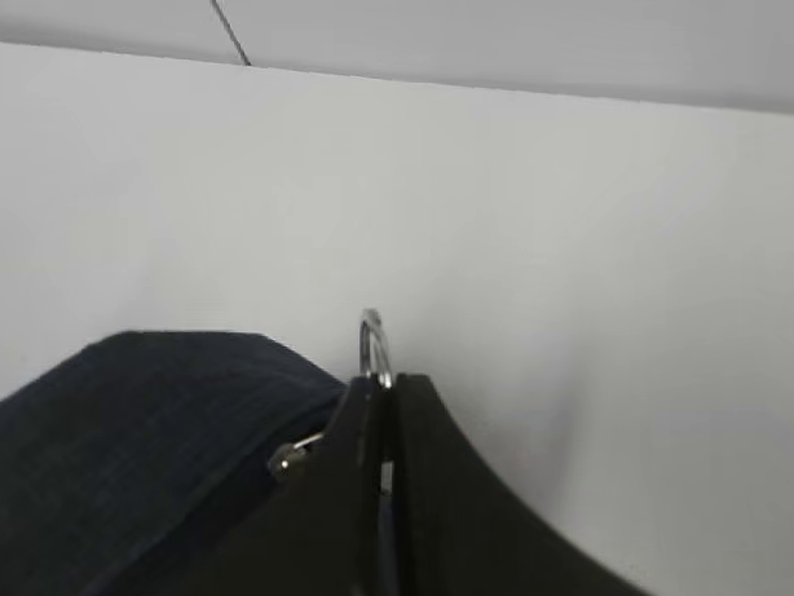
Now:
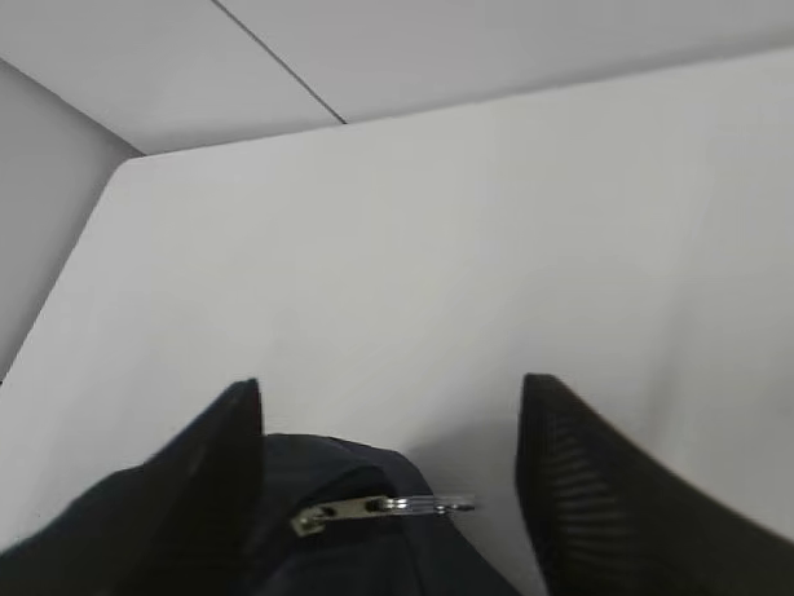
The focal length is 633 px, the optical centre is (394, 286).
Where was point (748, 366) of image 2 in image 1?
[617, 340]
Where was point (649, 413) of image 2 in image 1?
[536, 372]
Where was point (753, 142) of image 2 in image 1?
[630, 165]
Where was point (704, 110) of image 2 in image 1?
[592, 131]
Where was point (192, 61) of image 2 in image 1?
out of view
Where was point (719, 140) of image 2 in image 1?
[603, 158]
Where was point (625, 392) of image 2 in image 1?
[515, 354]
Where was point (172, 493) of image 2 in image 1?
on the gripper
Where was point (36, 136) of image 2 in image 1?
out of view
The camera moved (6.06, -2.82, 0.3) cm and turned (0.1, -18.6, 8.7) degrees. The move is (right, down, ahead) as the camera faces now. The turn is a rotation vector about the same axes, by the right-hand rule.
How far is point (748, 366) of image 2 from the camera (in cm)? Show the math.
Match in image 1: (617, 340)
Lens distortion: small
Corrected for the turn = (617, 340) rotated by (-0.1, 18.6, -8.7) degrees = (895, 293)
Shift in x = 895 - 748 = 147 px
Pixels from centre = 895 - 394 = 501 px
Depth = (focal length * move right - pixels from centre * move ahead) / shift = (633 * 6.06 - 501 * 0.3) / 147 = (3835.98 - 150.3) / 147 = 3685.68 / 147 = 25.1 cm
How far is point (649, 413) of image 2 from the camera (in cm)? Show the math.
Match in image 1: (536, 372)
Lens distortion: small
Corrected for the turn = (536, 372) rotated by (-0.1, 18.6, -8.7) degrees = (791, 343)
Shift in x = 791 - 649 = 142 px
Pixels from centre = 791 - 394 = 397 px
Depth = (focal length * move right - pixels from centre * move ahead) / shift = (633 * 6.06 - 397 * 0.3) / 142 = (3835.98 - 119.1) / 142 = 3716.88 / 142 = 26.2 cm
